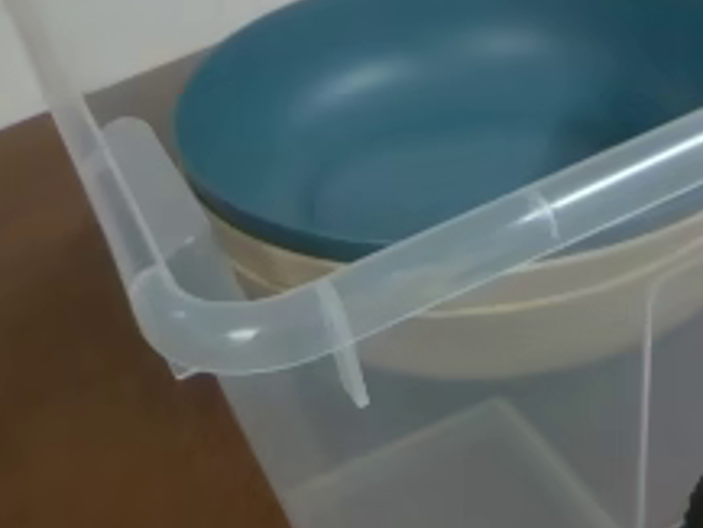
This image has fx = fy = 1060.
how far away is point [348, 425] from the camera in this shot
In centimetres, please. 21.6 centimetres
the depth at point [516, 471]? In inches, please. 10.1 inches
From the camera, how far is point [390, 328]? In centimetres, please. 18.8 centimetres
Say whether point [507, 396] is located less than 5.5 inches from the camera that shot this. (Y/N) N
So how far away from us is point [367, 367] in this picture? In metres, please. 0.203 metres
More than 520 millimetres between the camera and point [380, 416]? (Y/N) N
